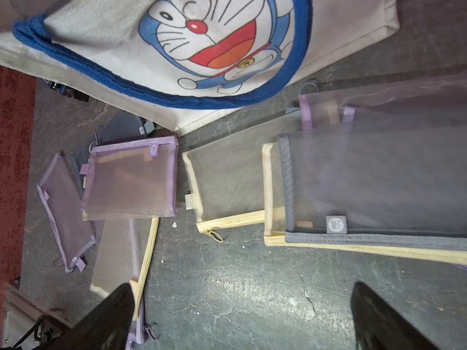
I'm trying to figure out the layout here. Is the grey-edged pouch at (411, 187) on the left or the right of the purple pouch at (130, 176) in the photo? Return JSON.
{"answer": "right"}
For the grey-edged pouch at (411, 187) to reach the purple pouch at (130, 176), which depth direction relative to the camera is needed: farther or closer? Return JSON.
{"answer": "farther"}
